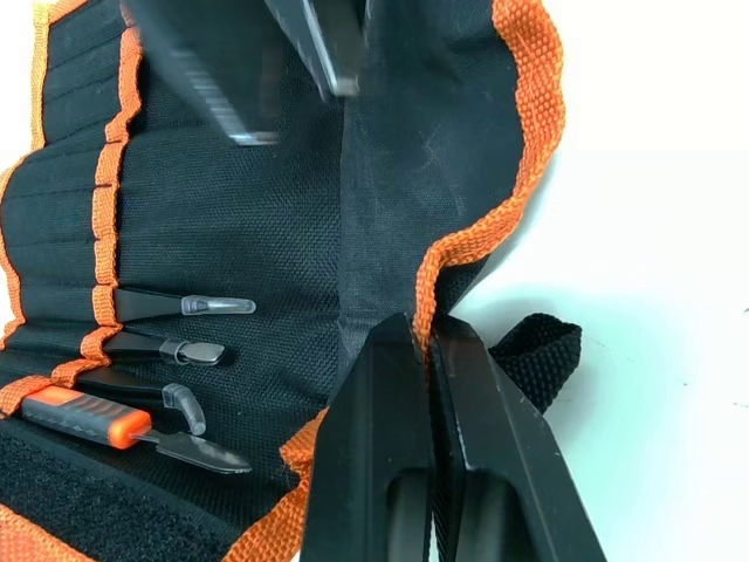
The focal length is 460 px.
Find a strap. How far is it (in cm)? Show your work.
Position in the image: (541, 351)
Edges: (518, 323), (568, 379)
Size in pixels = √((568 − 518)² + (379 − 323)²) = 75 px
True size ≈ 1.4 cm
Depth = focal length × true size / size in pixels = 460 × 1.4 / 75 = 8.6 cm
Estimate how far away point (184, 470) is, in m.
0.120
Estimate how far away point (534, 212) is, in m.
0.099
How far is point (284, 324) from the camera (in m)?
0.122
